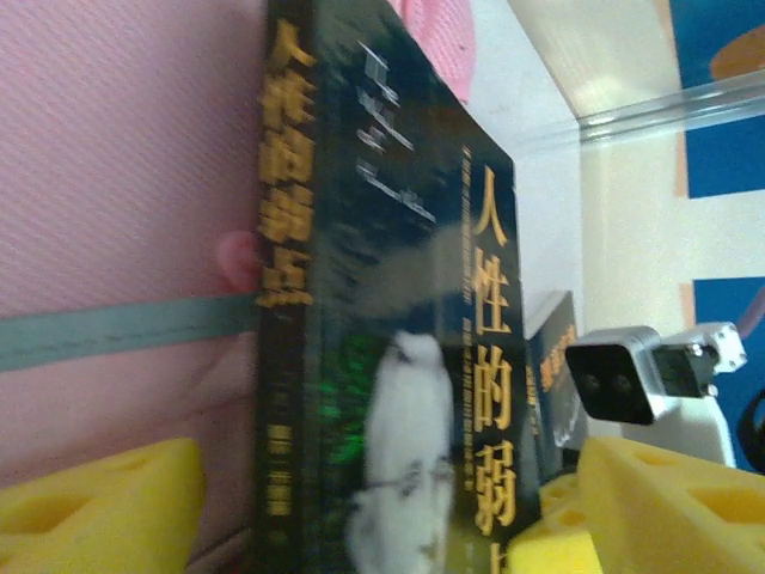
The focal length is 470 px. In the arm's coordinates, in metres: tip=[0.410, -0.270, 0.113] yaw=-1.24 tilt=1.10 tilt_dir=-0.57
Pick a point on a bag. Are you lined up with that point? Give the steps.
Bag: pixel (118, 156)
Going straight down, the gripper lands at: (241, 439)
Offset right in the image ≈ -0.036 m
Offset up in the image ≈ 0.062 m
Image right, in the arm's axes = (cos(yaw), sin(yaw)) = (cos(-1.24), sin(-1.24)) = (0.325, -0.946)
Image up, in the arm's axes = (-sin(yaw), cos(yaw)) = (0.946, 0.325)
Move = offset right · image right + offset up · image up = -0.036 · (0.325, -0.946) + 0.062 · (0.946, 0.325) = (0.047, 0.054) m
Goal = tip + move = (0.410, -0.270) + (0.047, 0.054) = (0.457, -0.216) m
Distance to move = √(0.047² + 0.054²) = 0.072 m
Lined up (within 0.02 m)? 0.072 ≥ 0.02, so no
